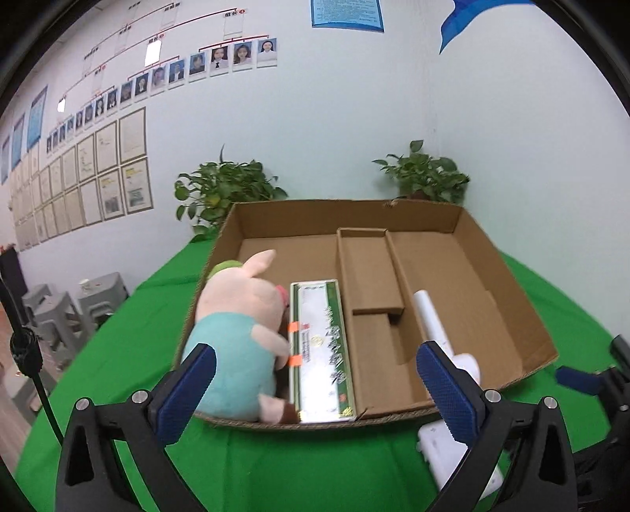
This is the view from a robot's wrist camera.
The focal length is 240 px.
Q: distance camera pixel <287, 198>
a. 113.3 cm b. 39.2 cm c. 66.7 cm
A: a
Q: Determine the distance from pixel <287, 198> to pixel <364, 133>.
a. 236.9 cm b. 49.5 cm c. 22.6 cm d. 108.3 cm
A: b
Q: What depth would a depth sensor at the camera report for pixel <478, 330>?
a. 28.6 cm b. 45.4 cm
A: a
